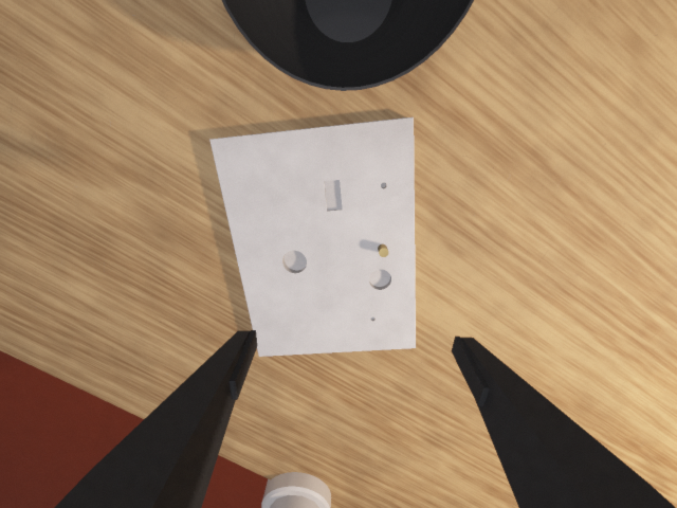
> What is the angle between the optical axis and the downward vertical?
20 deg.
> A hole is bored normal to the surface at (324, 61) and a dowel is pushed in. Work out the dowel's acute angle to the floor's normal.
53 deg.
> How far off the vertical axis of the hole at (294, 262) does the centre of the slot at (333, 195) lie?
70 millimeters.
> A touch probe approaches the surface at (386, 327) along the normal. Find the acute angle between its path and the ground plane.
90 deg.
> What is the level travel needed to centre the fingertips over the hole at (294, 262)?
56 millimeters.
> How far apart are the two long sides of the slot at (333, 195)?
13 millimeters.
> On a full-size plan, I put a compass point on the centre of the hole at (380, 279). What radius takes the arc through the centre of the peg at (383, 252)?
30 millimeters.
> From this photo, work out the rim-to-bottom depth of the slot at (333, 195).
4 millimeters.
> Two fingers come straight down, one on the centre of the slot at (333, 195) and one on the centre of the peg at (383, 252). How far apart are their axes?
63 millimeters.
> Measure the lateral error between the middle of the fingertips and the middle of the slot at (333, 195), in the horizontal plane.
45 millimeters.
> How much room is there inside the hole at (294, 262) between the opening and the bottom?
7 millimeters.
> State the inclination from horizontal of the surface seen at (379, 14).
1 deg.
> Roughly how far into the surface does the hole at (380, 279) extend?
7 millimeters.
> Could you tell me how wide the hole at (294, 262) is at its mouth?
22 millimeters.
